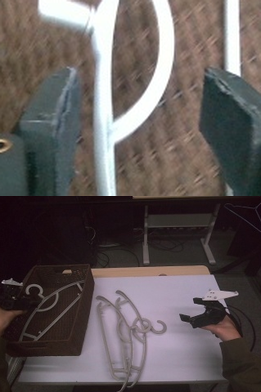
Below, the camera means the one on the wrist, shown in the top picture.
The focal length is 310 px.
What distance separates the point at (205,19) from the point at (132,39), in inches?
2.2
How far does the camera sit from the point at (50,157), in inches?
2.9
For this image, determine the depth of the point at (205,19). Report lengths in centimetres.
23.2
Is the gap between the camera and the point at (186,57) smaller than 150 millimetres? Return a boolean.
False
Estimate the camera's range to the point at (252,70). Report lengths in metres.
0.223
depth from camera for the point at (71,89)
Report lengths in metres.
0.092
